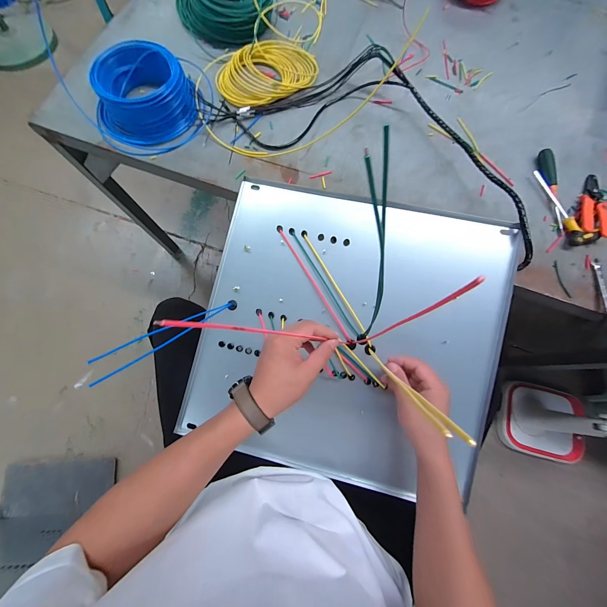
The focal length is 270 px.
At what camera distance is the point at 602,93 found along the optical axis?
0.622 m

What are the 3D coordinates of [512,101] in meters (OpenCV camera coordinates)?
(0.474, -0.456, 0.619)

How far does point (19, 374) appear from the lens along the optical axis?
3.804 feet

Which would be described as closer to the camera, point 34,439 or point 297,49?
point 297,49

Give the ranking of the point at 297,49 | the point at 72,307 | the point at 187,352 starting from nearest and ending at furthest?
the point at 187,352 < the point at 297,49 < the point at 72,307

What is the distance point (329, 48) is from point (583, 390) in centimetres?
145.2

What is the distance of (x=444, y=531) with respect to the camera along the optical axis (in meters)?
0.348

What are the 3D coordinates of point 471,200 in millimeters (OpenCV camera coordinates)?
(341, -209, 555)

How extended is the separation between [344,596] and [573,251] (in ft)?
2.174

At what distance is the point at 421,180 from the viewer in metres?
0.557

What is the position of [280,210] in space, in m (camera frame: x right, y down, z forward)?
(-0.046, -0.186, 0.545)

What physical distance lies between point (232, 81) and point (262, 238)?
377 millimetres

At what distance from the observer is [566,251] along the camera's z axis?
0.517 m

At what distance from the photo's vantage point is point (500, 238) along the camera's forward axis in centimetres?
48.8

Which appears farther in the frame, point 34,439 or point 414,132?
point 34,439

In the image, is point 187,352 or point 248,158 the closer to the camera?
point 187,352

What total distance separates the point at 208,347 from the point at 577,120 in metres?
0.932

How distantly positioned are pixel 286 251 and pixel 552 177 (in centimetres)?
54.6

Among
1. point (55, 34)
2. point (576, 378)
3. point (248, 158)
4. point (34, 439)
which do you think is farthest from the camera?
point (55, 34)

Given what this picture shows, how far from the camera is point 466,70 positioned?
64.3 cm

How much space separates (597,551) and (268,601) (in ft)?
4.167

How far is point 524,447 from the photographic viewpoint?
93.6 centimetres

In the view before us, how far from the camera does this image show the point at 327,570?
334 mm
